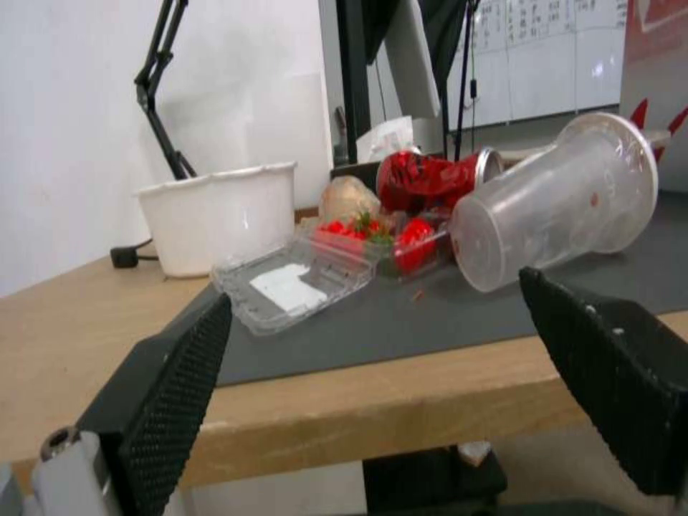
Compare the depth of the point at column 509, row 230 and the point at column 426, row 49. Which is farther?
=> The point at column 426, row 49
How far does the point at column 615, row 487 lie from the point of view of this shot, in inches?
=> 41.9 inches
Camera-to-point at column 233, row 335 range, in inches?
=> 10.3 inches
What is the direct line distance between the point at column 540, row 192 and the point at column 509, row 230, in inches?
=> 1.4 inches
Who is nearer to the camera, the point at column 595, row 321 or the point at column 223, row 112?
=> The point at column 595, row 321
Guess how far the point at column 540, row 192 is from the lens. I need it in inches.
=> 9.8 inches
